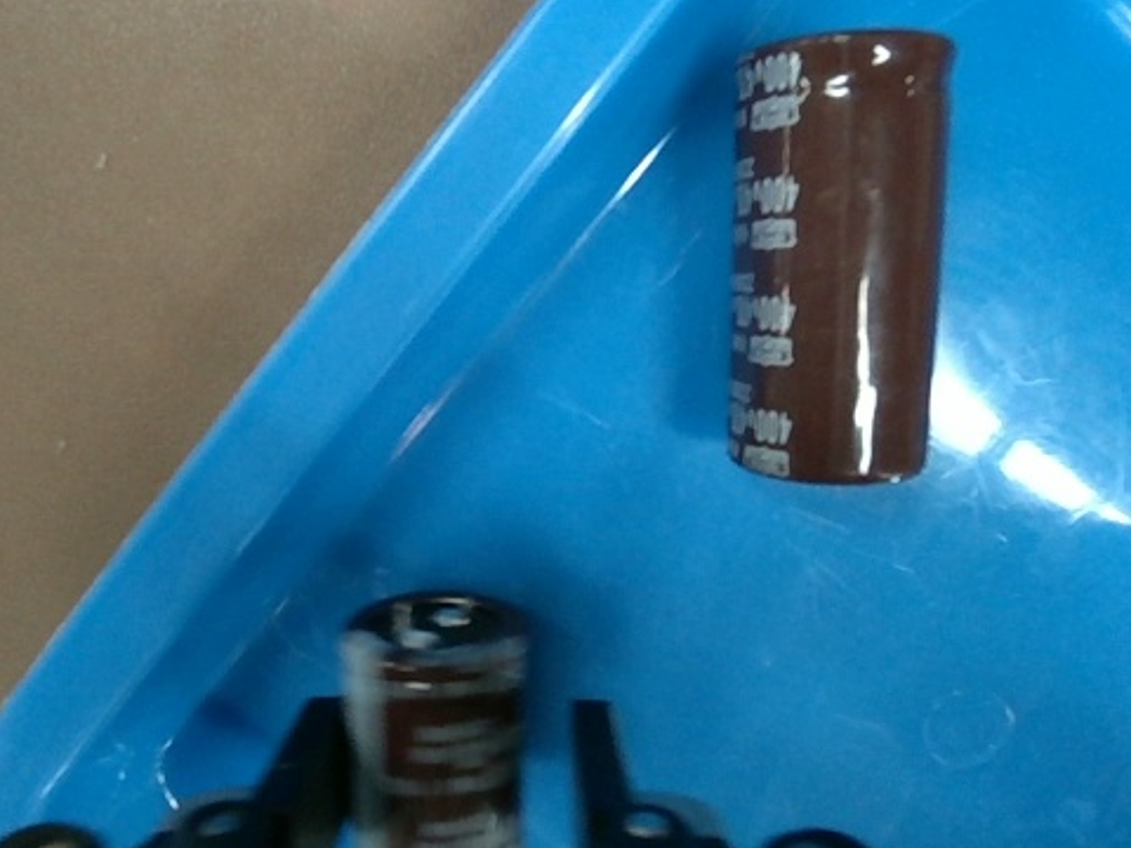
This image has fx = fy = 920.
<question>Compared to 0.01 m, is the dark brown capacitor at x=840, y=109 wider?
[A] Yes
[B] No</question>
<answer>A</answer>
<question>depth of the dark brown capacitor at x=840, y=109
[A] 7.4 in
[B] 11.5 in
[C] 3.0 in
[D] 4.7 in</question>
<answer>D</answer>
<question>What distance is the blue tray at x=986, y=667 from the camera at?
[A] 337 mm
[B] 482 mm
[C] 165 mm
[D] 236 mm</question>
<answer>C</answer>
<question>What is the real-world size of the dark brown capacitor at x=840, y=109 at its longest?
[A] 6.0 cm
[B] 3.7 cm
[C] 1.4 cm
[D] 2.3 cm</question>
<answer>A</answer>
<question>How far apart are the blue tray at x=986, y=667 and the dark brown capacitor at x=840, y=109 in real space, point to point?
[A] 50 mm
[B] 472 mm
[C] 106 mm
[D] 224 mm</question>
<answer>C</answer>
